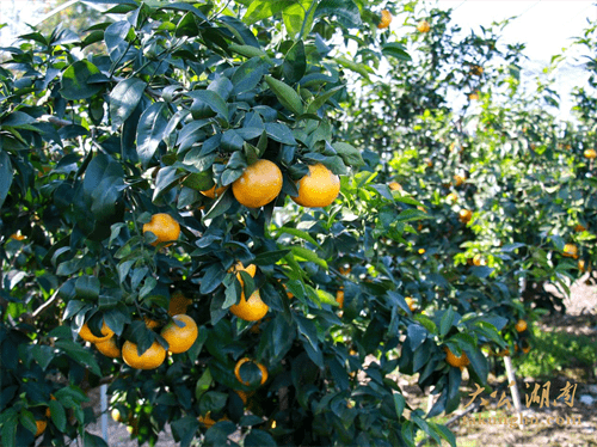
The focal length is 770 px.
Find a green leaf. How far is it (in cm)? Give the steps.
Position in the image: (151, 130)
Endpoints: (143, 165), (160, 102)
Apparent size = √((160 − 143)² + (165 − 102)²) = 65 px
True size ≈ 9.6 cm
Distance from the camera = focal length × true size ÷ apparent size = 770 × 9.6 ÷ 65 = 113.7 cm
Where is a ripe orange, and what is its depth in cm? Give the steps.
Position in the image: (258, 184)
Endpoints: (239, 201), (278, 167)
Apparent size = √((278 − 239)² + (201 − 167)²) = 52 px
True size ≈ 6.8 cm
Distance from the camera = focal length × true size ÷ apparent size = 770 × 6.8 ÷ 52 = 100.7 cm
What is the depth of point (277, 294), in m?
1.271
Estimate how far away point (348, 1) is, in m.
1.156
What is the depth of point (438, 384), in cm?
163.1
